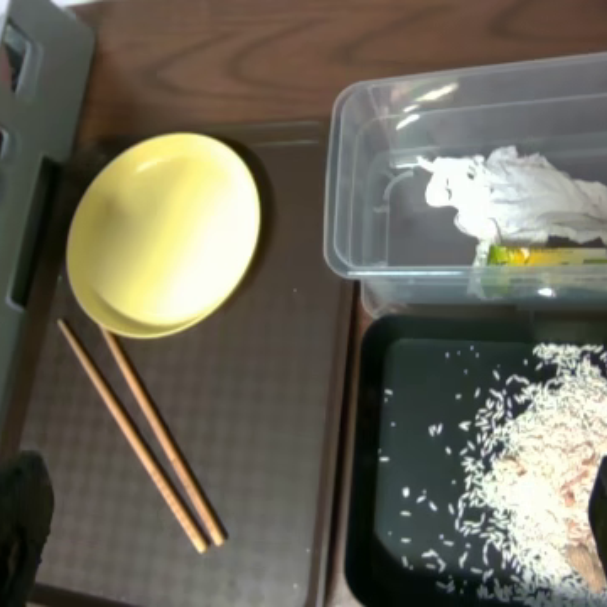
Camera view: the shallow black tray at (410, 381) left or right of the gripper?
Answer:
right
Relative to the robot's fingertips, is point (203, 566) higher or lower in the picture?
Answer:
lower
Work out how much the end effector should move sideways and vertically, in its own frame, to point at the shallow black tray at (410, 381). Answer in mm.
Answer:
right 67 mm / down 144 mm
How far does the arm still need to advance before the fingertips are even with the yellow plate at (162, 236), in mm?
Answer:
391 mm
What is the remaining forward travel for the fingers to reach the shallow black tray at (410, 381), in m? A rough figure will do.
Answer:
0.26 m
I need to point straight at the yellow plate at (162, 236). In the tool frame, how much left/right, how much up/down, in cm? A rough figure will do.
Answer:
left 14 cm / down 8 cm
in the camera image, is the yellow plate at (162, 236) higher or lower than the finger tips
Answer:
higher
